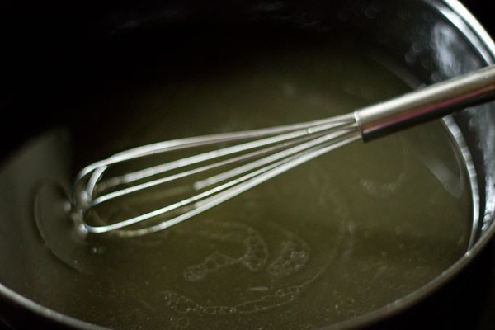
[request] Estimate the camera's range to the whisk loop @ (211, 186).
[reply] about 44 centimetres
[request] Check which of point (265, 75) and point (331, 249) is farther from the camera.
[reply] point (265, 75)
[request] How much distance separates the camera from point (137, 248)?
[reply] about 42 centimetres
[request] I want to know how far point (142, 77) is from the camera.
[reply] about 50 centimetres
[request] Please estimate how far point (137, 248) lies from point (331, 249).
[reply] about 8 centimetres
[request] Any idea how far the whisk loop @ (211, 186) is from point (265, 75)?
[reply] about 8 centimetres
